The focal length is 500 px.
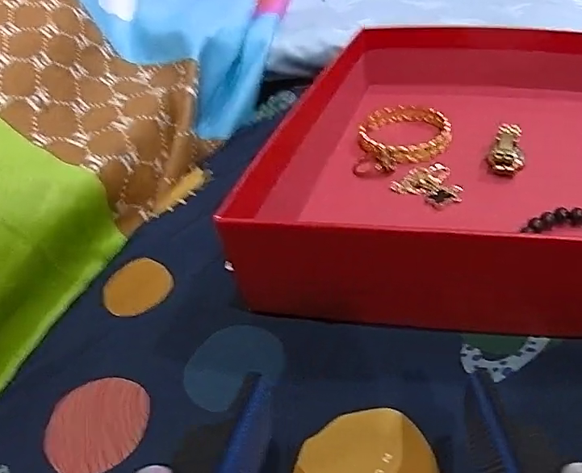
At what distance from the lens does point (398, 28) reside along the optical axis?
33.3 cm

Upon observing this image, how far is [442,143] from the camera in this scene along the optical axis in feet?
0.91

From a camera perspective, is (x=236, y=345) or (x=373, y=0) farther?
(x=373, y=0)

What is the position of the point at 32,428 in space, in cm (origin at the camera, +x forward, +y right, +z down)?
(18.0, -11.3, 7.9)

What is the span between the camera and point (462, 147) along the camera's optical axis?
275 mm

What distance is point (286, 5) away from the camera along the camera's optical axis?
46.1 centimetres

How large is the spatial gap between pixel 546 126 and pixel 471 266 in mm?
181

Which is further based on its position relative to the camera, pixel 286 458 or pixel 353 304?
pixel 353 304

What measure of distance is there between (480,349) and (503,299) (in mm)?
21

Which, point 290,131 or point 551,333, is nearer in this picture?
point 551,333

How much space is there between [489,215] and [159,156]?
0.21 m

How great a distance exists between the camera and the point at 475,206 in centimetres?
23.3

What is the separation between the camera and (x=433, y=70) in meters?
0.34

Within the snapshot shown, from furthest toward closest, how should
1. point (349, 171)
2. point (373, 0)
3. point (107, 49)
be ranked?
point (373, 0), point (107, 49), point (349, 171)

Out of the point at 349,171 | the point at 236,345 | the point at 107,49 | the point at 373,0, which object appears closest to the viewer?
the point at 236,345

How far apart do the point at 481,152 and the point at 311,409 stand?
182mm

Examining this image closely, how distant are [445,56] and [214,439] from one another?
1.054 feet

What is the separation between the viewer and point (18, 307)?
220mm

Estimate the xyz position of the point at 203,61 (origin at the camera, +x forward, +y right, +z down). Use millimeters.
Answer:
(342, -66, -126)

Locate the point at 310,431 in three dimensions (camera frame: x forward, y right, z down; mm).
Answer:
(157, 5, 65)

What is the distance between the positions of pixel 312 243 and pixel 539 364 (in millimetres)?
91

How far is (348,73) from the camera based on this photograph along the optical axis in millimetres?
318

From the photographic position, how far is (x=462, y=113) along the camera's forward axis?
0.31 m
